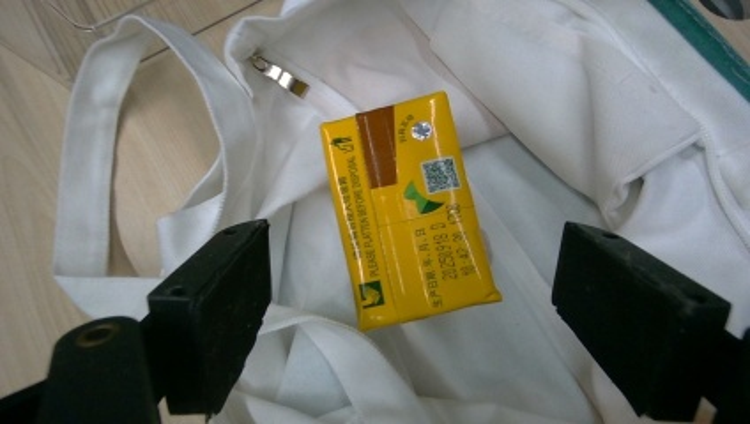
Prompt: Does a 2 cm opening suffice to grasp the yellow carton across its width? Reply YES or NO.
Response: NO.

Prompt: What's the span of the yellow carton along its longest direction? (in cm) Leave out the unit.
Response: 6.2

Prompt: For this image, determine the depth of the yellow carton. (in cm) Leave out the unit.
Response: 11.0

